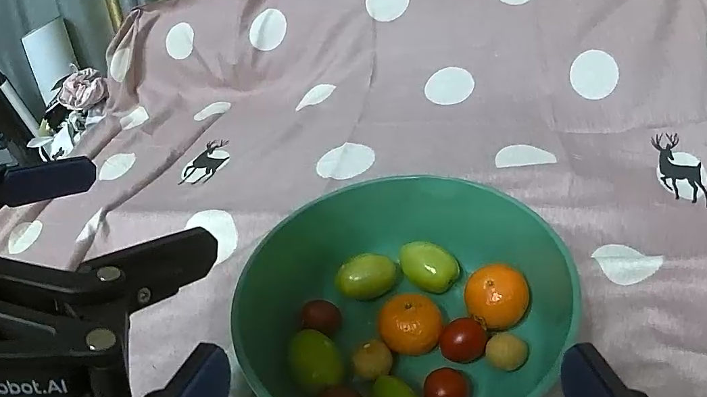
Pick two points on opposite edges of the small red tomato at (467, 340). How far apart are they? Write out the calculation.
Actual size ≈ 3.0 cm
Opposite edges: (441, 333), (485, 346)
Size in the image = √((485 − 441)² + (346 − 333)²) = 46 px
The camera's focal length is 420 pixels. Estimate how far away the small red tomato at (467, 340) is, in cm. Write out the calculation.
Depth = focal length × actual size ÷ size in the image = 420 × 3.0 ÷ 46 = 27.4 cm
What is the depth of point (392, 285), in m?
0.320
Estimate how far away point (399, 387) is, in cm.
23.5
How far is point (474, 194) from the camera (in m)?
0.297
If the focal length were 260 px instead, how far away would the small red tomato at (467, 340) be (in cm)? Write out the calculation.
Depth = focal length × actual size ÷ size in the image = 260 × 3.0 ÷ 46 = 17.0 cm
